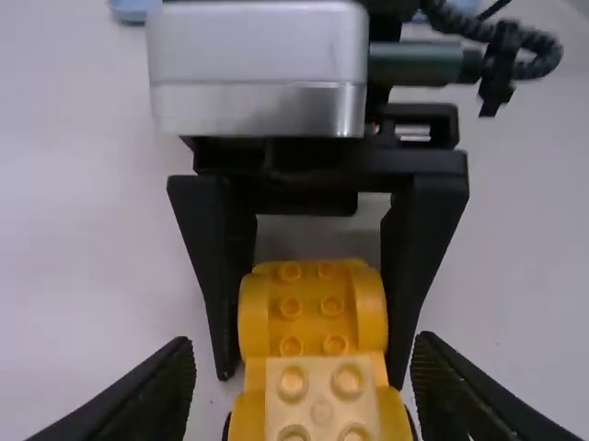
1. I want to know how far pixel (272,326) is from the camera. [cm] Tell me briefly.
The distance between the lens and pixel (272,326) is 12.7 cm.
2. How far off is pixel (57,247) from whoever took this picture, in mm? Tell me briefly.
In camera coordinates, pixel (57,247) has a depth of 183 mm.
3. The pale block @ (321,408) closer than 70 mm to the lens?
No
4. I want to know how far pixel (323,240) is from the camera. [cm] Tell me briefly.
The distance from the camera to pixel (323,240) is 18.7 cm.
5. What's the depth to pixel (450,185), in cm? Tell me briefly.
Pixel (450,185) appears at a camera distance of 11.4 cm.
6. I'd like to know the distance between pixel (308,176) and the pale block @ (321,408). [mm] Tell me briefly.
As the crow flies, pixel (308,176) to the pale block @ (321,408) is 70 mm.
